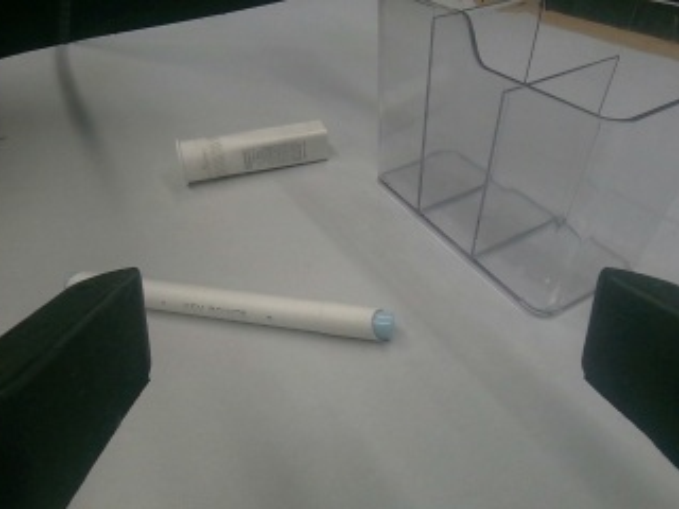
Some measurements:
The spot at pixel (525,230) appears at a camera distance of 0.18 m.
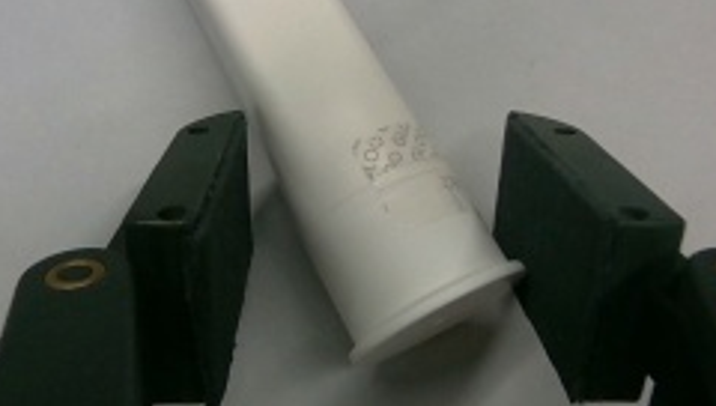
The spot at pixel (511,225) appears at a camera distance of 0.09 m.
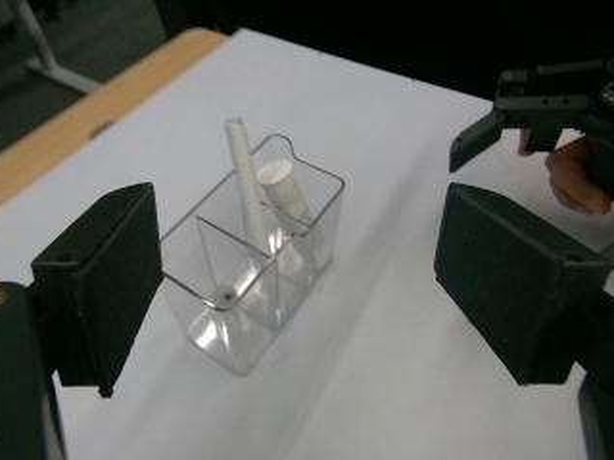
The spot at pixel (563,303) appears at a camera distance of 0.08 m.
